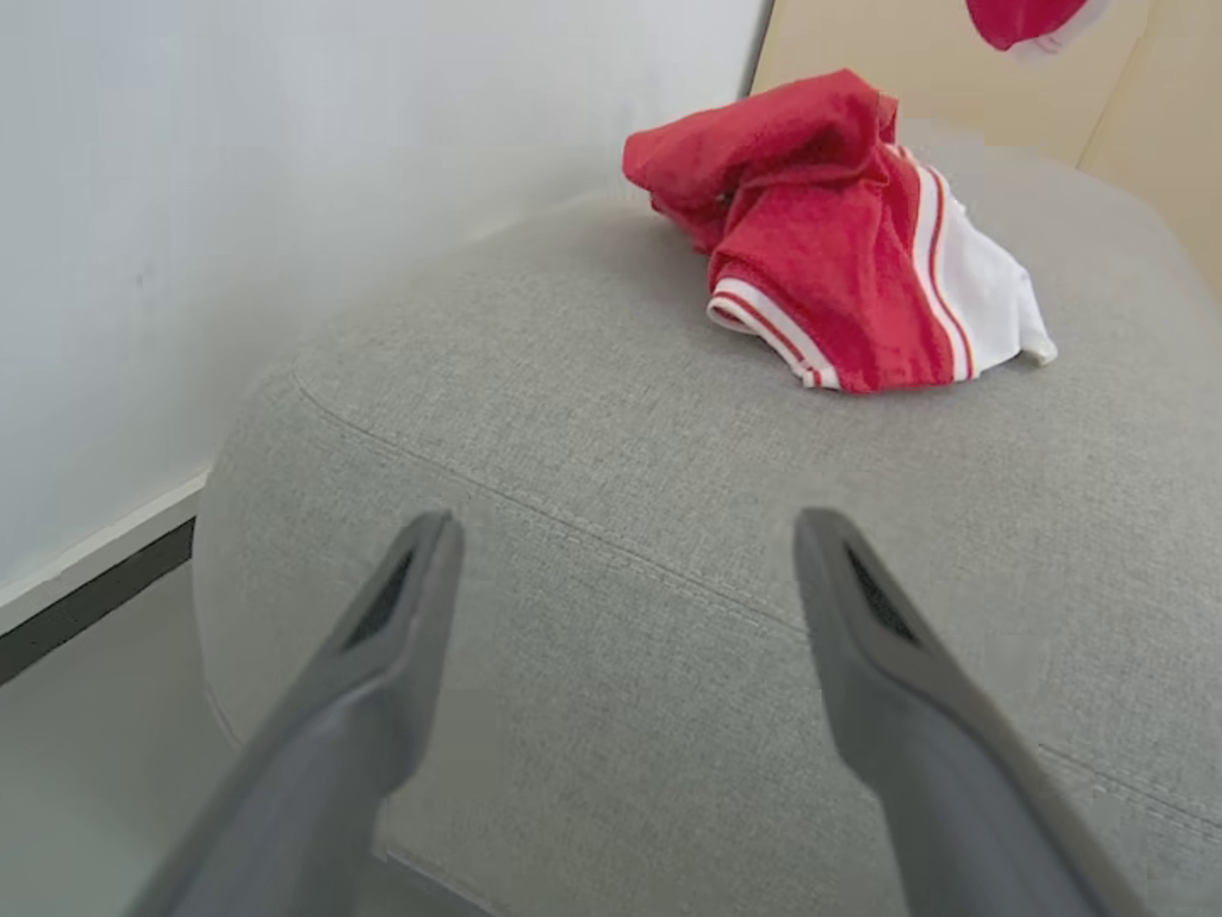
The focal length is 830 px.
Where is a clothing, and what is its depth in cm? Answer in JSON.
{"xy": [864, 275], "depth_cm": 37.0}
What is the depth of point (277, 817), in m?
0.067
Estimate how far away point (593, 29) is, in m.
0.985
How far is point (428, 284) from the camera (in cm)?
43.2
